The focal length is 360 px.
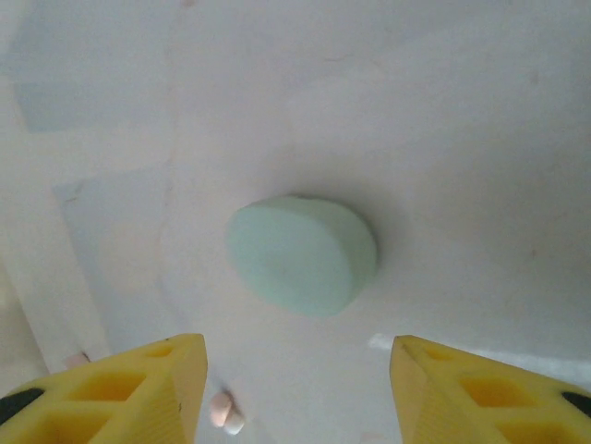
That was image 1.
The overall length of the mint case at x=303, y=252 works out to 61 mm.
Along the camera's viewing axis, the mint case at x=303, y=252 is 124 mm out.
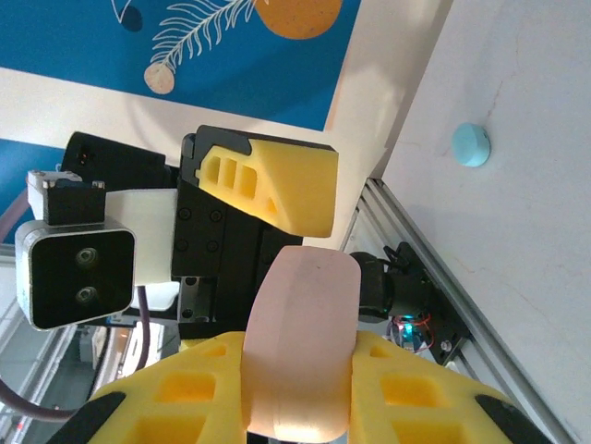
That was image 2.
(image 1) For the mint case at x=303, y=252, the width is 42 mm.
